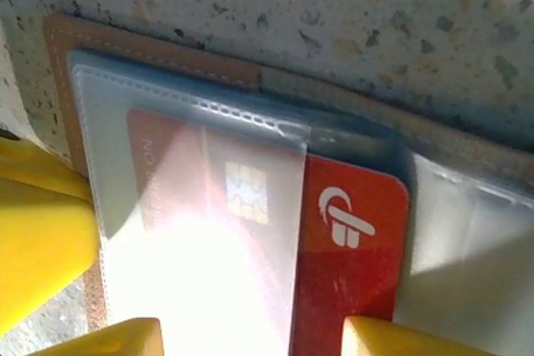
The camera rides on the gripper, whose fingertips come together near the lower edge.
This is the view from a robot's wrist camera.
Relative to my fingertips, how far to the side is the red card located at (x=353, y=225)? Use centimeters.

1.6 to the right

